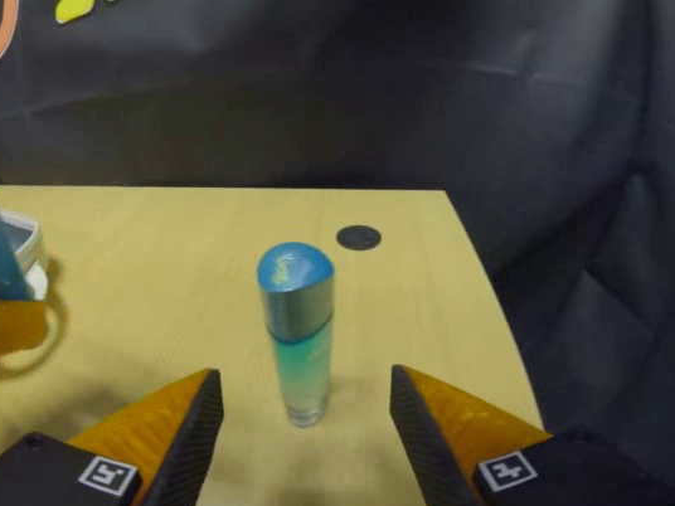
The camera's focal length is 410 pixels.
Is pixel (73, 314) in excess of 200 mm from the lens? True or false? true
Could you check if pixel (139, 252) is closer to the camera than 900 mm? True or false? true
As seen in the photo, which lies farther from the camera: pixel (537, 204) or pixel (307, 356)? pixel (537, 204)
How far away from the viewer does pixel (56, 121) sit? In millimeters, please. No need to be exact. 603 mm
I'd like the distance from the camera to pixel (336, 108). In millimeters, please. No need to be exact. 533 mm
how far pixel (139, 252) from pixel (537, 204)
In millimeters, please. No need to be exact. 630 mm
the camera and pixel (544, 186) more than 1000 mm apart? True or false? false
